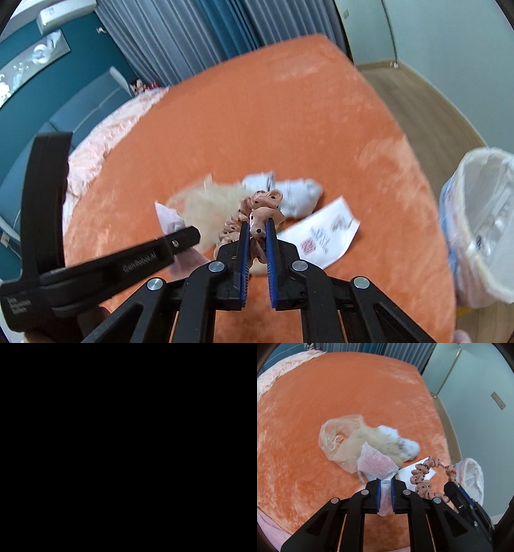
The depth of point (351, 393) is 0.348 metres.
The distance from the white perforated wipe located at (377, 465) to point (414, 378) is 0.829 metres.
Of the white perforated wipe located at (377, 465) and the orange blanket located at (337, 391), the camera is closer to the white perforated wipe.
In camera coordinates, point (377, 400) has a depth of 0.362 metres.
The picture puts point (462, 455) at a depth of 0.976 metres.
